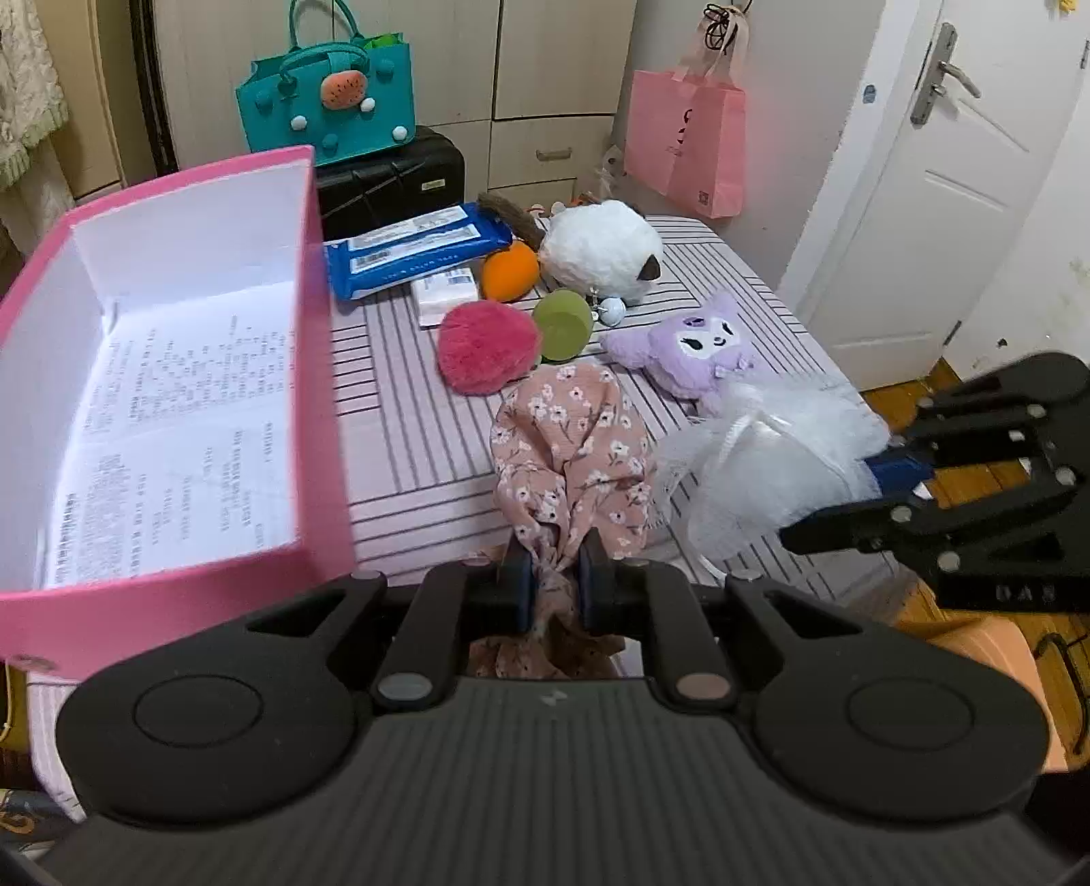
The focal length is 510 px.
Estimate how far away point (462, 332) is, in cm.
27.3
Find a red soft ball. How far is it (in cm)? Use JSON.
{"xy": [490, 343], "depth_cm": 27.0}
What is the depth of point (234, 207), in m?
0.268
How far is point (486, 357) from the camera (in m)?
0.268
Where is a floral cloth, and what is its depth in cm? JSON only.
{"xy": [569, 438], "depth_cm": 14.8}
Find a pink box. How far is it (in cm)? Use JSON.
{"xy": [172, 478], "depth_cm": 22.0}
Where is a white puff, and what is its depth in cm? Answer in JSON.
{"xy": [596, 247], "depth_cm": 31.3}
